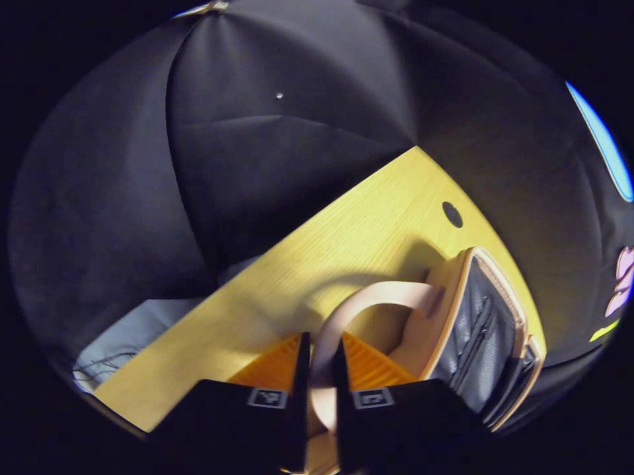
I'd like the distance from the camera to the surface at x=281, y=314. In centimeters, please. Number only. 16.1
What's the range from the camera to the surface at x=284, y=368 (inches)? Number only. 3.5
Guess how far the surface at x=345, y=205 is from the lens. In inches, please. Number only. 9.8
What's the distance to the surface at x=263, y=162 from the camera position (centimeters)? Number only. 37.3
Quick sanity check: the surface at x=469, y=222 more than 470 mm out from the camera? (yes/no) No
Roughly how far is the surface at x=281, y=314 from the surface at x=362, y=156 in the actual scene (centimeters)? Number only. 38.9
